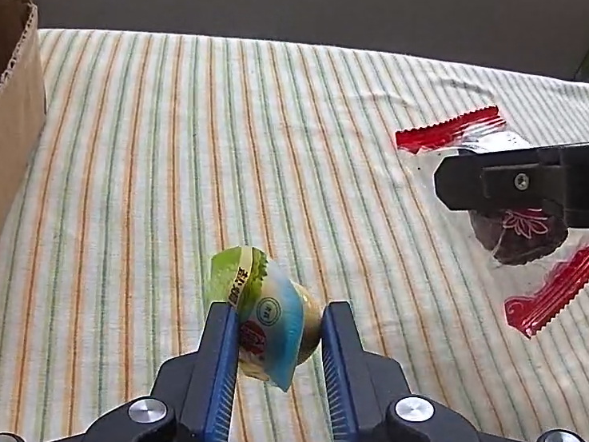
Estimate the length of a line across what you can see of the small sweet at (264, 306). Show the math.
Actual size ≈ 3.4 cm
Edge pixels: (237, 247), (294, 368)
Size in the image = √((294 − 237)² + (368 − 247)²) = 134 px
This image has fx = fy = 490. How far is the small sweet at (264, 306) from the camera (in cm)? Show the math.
Distance = focal length × actual size ÷ size in the image = 490 × 3.4 ÷ 134 = 12.4 cm
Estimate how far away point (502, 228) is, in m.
0.154
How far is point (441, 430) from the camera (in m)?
0.072
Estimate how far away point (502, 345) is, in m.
0.185
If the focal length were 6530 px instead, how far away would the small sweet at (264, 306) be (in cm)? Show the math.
Distance = focal length × actual size ÷ size in the image = 6530 × 3.4 ÷ 134 = 165.7 cm
